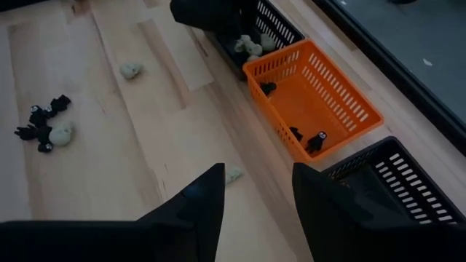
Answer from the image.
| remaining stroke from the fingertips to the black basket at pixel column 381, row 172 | 16.6 cm |
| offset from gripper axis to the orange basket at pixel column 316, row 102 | 11.1 cm right; 2.7 cm down |
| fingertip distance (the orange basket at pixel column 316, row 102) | 27.5 cm |
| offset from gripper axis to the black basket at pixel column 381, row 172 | 17.4 cm right; 9.6 cm down |
